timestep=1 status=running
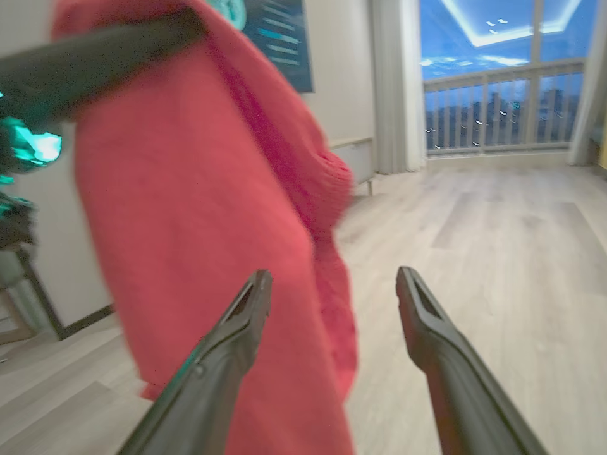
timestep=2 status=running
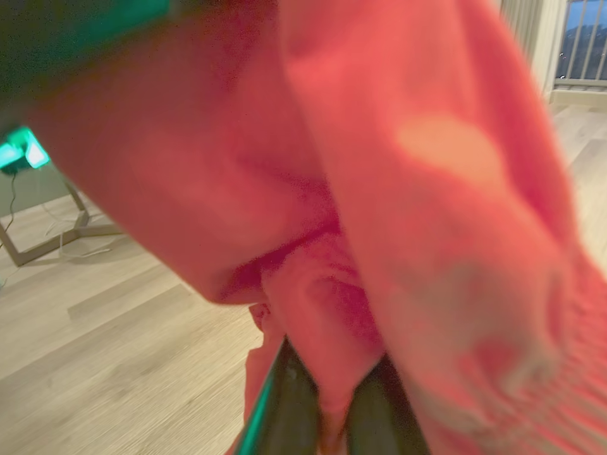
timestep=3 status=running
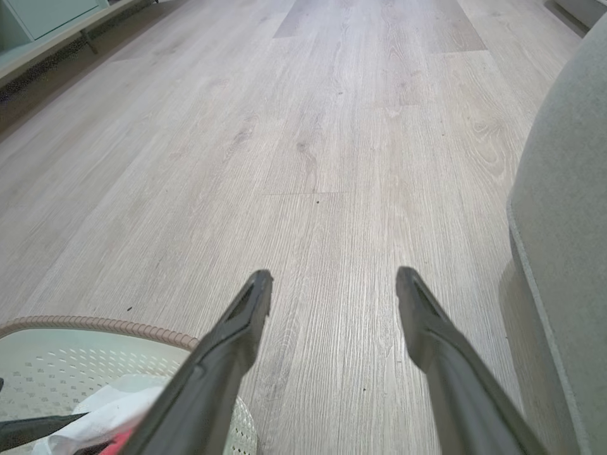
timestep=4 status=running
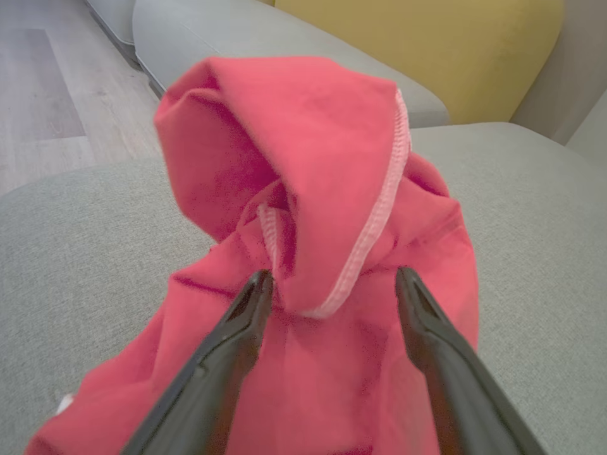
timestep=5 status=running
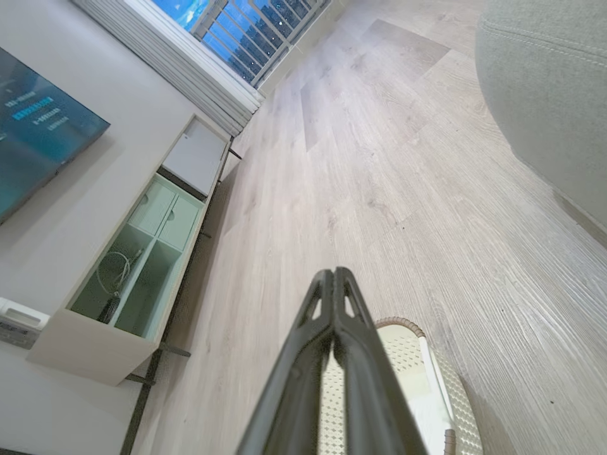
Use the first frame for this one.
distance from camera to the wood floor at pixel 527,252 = 1.34m
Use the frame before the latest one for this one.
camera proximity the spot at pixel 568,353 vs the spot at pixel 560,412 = The spot at pixel 560,412
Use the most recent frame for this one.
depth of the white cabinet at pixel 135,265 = 1.52m
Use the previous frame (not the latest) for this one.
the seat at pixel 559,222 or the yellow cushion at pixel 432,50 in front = The seat
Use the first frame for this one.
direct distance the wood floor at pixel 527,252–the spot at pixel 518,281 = 0.30m
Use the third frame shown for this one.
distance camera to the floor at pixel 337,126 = 0.75m
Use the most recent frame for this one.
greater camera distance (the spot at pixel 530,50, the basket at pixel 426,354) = The basket at pixel 426,354
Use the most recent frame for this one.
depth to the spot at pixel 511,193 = 0.60m
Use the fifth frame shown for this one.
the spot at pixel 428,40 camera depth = 1.27m
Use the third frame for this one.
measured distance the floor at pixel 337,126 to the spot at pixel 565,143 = 0.57m
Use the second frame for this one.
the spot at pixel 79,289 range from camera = 1.18m
